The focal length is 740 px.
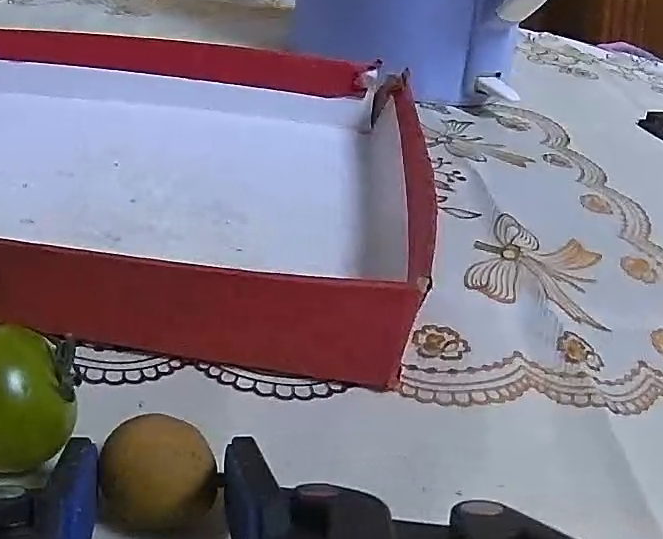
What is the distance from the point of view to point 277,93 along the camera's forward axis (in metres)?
0.357

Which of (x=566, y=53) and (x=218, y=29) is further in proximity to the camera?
(x=566, y=53)

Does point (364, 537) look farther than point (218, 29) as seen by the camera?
No

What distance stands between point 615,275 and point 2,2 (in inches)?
19.05

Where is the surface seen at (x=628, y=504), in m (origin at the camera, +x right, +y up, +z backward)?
(0.085, -0.063, -0.190)

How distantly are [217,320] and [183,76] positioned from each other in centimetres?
19.3

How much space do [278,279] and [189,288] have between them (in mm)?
23

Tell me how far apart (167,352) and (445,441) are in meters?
0.081

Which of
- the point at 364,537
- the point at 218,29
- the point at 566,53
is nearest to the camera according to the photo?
the point at 364,537

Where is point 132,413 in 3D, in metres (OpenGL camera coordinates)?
(-0.051, -0.038, -0.188)

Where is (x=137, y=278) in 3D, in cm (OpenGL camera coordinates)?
(-5.0, -0.2, -18.9)

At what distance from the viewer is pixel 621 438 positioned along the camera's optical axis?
0.698 ft

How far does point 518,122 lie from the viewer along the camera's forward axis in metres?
0.446

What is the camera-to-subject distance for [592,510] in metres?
0.185

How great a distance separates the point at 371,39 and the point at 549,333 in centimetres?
23.9

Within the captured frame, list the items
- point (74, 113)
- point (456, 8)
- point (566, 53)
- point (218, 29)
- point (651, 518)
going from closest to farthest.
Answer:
point (651, 518)
point (74, 113)
point (456, 8)
point (218, 29)
point (566, 53)

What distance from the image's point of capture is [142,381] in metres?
0.199

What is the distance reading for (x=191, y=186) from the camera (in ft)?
0.965

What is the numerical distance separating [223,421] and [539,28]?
1.071 m

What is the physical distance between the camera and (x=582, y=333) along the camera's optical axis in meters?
0.259

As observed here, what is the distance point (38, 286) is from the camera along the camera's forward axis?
0.624ft

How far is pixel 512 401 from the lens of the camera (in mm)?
219

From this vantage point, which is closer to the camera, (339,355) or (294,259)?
(339,355)
